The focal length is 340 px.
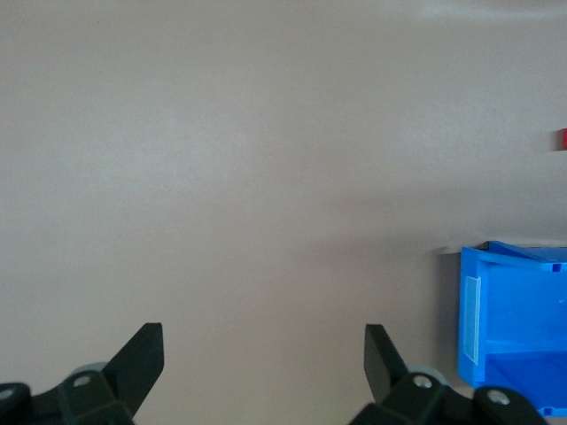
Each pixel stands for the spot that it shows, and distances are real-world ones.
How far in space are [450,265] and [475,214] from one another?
0.335ft

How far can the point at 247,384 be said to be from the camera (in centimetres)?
65.8

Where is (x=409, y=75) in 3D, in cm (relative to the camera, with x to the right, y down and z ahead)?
(21.2, -24.2, 58.6)

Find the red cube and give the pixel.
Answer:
(562, 138)

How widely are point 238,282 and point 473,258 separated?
411 mm

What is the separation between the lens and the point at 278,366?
653mm

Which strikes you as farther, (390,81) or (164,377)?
(164,377)

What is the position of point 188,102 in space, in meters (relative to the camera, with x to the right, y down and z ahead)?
(-0.168, -0.195, 0.586)

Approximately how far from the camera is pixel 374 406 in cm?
8.8

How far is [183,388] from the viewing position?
0.66 metres

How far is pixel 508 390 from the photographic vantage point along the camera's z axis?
0.10m

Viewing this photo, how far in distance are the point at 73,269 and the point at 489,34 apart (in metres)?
0.84

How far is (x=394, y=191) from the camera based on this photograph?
24.15 inches

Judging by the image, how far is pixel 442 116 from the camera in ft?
1.96

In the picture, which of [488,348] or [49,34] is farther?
[488,348]

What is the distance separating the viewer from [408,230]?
24.53 inches

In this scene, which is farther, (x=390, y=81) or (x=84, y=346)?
(x=84, y=346)

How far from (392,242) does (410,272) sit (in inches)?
2.68
